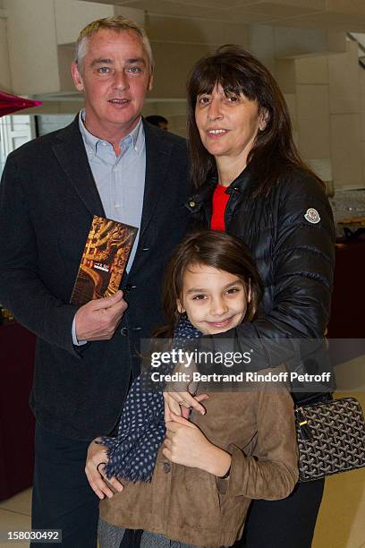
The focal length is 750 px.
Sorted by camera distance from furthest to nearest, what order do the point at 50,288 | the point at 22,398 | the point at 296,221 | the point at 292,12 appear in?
the point at 292,12 > the point at 22,398 > the point at 50,288 > the point at 296,221

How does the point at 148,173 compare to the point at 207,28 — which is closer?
the point at 148,173

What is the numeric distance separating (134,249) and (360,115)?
1066 centimetres

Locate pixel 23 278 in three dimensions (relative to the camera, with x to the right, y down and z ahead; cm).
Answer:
(-44, 1, 208)

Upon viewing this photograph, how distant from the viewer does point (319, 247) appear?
161 centimetres

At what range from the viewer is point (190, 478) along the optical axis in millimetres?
1630

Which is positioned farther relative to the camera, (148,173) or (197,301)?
(148,173)

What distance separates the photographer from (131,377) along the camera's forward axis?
6.93 ft

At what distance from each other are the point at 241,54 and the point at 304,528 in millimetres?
1141

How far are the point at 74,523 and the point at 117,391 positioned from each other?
43 cm

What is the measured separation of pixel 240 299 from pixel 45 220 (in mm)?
678

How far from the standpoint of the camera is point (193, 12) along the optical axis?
21.5 feet

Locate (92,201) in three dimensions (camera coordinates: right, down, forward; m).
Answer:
(-0.25, -0.20, 2.06)

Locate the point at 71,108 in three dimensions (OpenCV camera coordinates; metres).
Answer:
(-1.30, -1.92, 8.73)

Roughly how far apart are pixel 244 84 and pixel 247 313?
0.54 metres

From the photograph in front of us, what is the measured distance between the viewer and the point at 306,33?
31.2 feet

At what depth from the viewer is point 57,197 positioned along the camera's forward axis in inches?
81.8

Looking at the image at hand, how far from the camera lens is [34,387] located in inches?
87.9

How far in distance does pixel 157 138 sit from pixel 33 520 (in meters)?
1.21

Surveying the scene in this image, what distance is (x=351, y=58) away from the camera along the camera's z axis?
11578 millimetres

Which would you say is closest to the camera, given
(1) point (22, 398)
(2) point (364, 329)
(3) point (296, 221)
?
(3) point (296, 221)

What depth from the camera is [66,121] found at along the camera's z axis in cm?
939

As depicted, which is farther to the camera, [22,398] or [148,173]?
[22,398]
